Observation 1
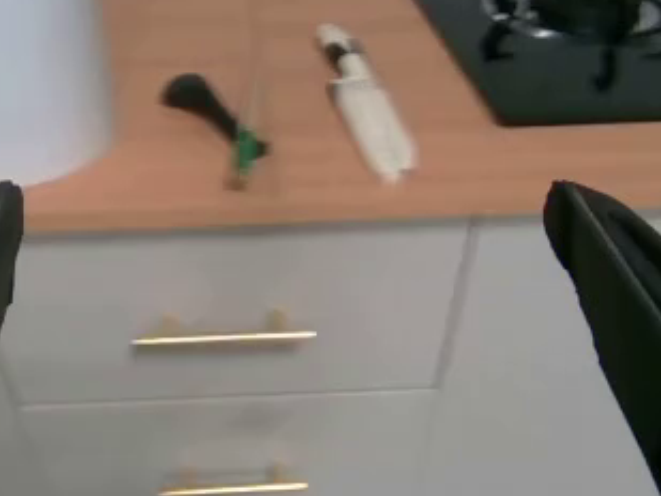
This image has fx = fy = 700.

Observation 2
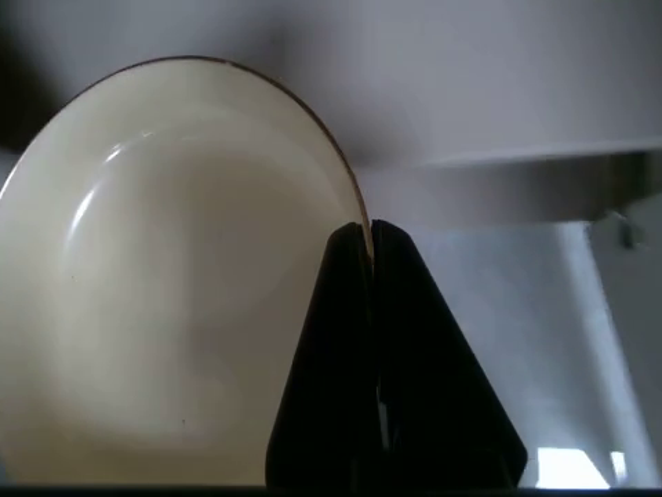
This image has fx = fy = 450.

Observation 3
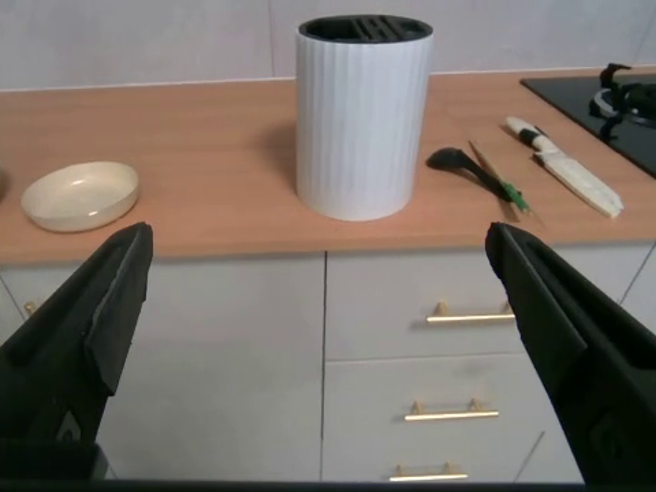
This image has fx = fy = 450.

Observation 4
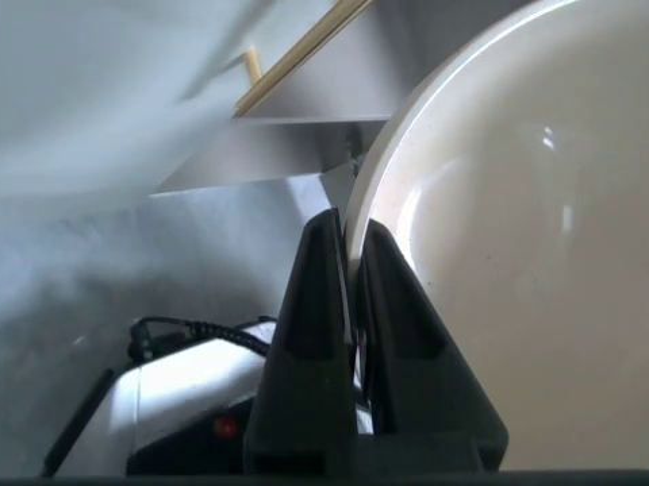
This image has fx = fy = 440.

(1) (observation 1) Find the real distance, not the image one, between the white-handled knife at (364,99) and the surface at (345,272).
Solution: approximately 12.7 cm
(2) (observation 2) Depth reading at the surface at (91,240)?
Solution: approximately 18.2 cm
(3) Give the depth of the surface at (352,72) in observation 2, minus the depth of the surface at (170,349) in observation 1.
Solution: -22.9 cm
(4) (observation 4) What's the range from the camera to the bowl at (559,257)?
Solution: approximately 18.5 cm
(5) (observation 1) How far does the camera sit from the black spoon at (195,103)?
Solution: approximately 48.7 cm
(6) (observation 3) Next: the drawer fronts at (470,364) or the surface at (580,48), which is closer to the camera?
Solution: the drawer fronts at (470,364)
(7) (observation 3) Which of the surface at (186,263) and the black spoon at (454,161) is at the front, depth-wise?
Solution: the surface at (186,263)
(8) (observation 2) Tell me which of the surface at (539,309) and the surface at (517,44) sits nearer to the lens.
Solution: the surface at (517,44)
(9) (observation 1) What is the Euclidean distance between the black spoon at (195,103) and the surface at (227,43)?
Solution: approximately 13.1 cm
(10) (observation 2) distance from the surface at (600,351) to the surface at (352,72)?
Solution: approximately 60.6 cm
